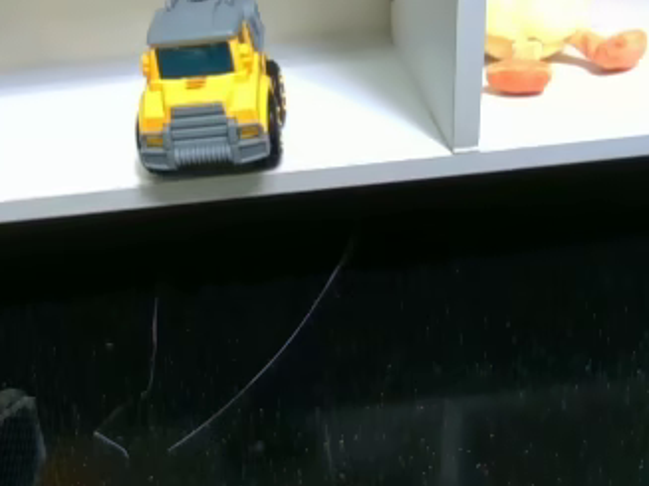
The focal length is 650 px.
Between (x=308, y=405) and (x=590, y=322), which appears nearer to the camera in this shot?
(x=308, y=405)

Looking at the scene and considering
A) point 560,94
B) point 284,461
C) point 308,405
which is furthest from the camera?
point 560,94

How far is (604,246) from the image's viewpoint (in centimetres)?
38.9

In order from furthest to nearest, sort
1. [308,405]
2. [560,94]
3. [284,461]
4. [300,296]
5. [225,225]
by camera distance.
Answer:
1. [225,225]
2. [300,296]
3. [560,94]
4. [308,405]
5. [284,461]

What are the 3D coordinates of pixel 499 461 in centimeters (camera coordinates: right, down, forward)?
(7.3, 9.2, 27.2)

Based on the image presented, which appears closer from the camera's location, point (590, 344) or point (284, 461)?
point (284, 461)

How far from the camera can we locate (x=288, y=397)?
310 millimetres

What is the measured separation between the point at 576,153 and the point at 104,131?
0.792ft

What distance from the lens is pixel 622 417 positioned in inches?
11.31

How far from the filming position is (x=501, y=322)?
34.3 cm

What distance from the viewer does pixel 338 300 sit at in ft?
1.20

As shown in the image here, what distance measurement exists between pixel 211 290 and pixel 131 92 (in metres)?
0.13

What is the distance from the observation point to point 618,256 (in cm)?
38.1

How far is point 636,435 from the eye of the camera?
0.915ft

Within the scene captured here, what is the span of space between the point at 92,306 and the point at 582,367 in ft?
0.89

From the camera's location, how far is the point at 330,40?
1.452ft

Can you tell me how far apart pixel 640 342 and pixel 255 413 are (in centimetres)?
19.4

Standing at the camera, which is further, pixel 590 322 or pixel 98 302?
pixel 98 302

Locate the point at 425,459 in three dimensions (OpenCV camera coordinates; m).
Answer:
(0.043, 0.092, 0.275)

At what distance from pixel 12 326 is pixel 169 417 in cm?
12.9

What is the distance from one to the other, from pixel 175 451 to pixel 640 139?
250 millimetres

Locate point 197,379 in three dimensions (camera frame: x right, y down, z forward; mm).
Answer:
(-64, 69, 322)

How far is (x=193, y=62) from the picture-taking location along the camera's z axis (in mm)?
253
